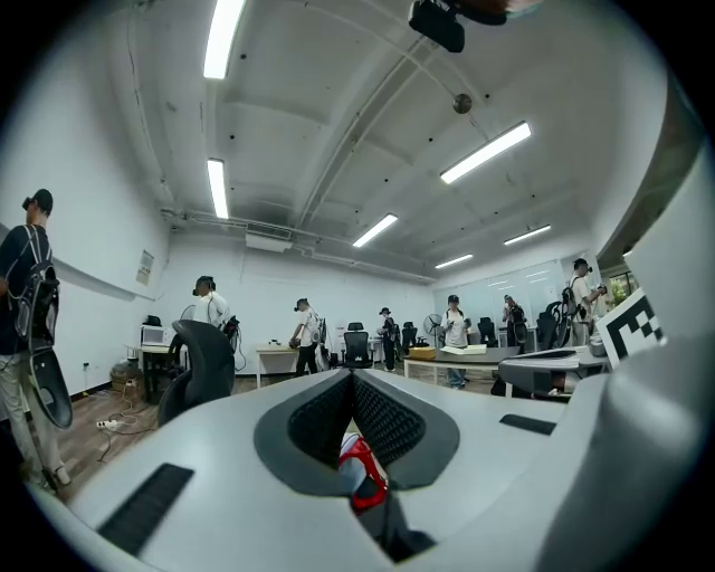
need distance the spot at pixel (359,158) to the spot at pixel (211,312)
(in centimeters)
294 cm
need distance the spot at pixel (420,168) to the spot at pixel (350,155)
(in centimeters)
136 cm
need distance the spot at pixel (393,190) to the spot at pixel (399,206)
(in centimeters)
55 cm
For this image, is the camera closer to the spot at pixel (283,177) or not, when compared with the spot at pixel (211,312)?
no
